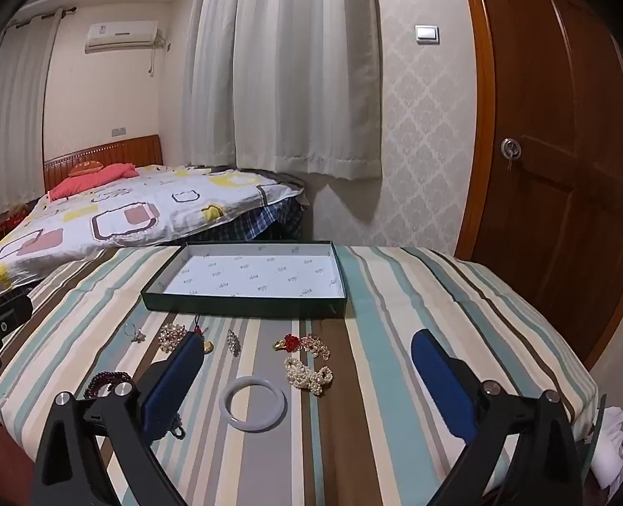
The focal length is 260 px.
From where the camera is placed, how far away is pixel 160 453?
0.152 meters

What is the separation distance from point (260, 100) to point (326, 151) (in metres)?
0.434

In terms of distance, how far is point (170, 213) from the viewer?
818mm

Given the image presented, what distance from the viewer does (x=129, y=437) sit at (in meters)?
0.039

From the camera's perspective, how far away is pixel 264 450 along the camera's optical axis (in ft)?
0.586

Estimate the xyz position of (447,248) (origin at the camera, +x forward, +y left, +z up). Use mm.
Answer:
(836, -496, 21)

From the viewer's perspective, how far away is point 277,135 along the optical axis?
1.013 meters

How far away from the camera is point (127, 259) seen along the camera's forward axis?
50.1 centimetres

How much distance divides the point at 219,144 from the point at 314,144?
2.176 feet

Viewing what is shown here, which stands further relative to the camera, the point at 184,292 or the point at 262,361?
the point at 184,292

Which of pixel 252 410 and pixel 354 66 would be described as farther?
pixel 354 66

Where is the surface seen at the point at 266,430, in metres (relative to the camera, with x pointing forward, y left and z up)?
(0.200, 0.043, -0.171)

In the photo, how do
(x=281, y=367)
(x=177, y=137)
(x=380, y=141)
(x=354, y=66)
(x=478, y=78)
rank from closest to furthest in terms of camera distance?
(x=281, y=367) < (x=478, y=78) < (x=354, y=66) < (x=380, y=141) < (x=177, y=137)

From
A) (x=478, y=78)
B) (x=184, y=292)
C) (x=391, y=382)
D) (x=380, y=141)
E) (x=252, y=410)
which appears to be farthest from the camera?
(x=380, y=141)

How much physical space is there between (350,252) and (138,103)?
289.8cm

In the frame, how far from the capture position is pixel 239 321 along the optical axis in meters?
0.350

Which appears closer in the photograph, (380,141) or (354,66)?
(354,66)

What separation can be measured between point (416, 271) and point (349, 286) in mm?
166

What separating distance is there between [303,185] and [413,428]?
109.0 cm

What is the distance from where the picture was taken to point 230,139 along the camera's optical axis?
1347mm

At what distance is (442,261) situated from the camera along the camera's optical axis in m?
0.569

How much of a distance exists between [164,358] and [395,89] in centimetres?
101.1

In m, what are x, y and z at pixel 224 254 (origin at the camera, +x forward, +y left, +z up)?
(0.539, 0.190, -0.002)
